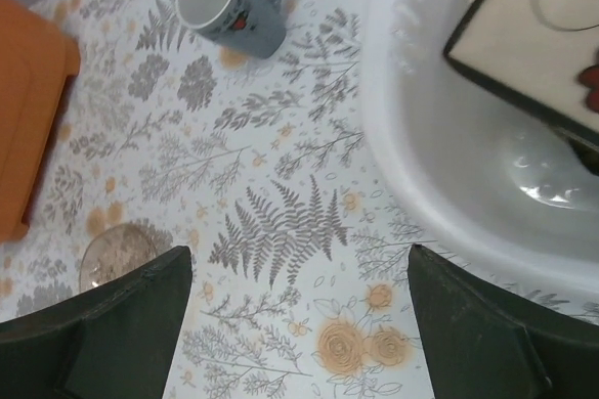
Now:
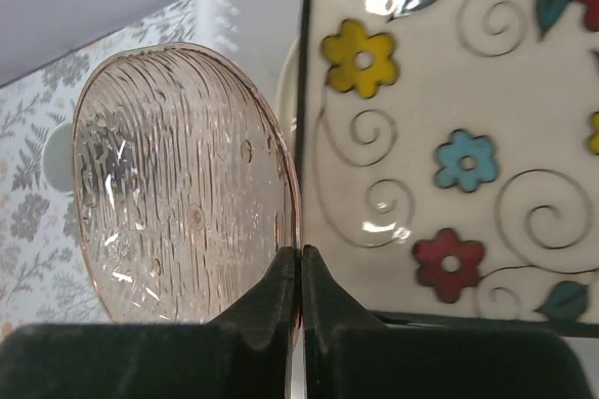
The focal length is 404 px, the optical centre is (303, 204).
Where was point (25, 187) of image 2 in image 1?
[148, 47]
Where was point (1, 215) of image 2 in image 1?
[122, 73]
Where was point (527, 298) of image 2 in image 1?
out of view
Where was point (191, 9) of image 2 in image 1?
out of view
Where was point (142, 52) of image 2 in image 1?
out of view
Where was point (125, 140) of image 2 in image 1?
out of view
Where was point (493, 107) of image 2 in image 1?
out of view
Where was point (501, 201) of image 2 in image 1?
out of view
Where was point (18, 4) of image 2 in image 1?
out of view
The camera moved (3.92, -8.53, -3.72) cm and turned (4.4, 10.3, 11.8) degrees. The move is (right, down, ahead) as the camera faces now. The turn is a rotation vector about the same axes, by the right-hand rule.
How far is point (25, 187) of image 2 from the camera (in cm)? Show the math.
In image 1: (148, 47)
Lens distortion: small
Without the rotation = (148, 47) rotated by (-4.4, -10.3, -11.8) degrees = (34, 113)
Disparity in y = 113 − 187 = -74 px
Pixels from centre = 113 − 204 = -91 px
Depth = (focal length × move down − pixels from centre × move ahead) ÷ disparity = (404 × (-8.53) − (-91) × (-3.72)) ÷ (-74) = (-3446.12 − 338.52) ÷ (-74) = -3784.64 ÷ (-74) = 51.1 cm
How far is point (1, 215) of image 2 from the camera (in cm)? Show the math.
In image 1: (122, 73)
Lens distortion: small
Without the rotation = (122, 73) rotated by (-4.4, -10.3, -11.8) degrees = (8, 145)
Disparity in y = 145 − 215 = -70 px
Pixels from centre = 145 − 204 = -59 px
Depth = (focal length × move down − pixels from centre × move ahead) ÷ disparity = (404 × (-8.53) − (-59) × (-3.72)) ÷ (-70) = (-3446.12 − 219.48) ÷ (-70) = -3665.6 ÷ (-70) = 52.4 cm
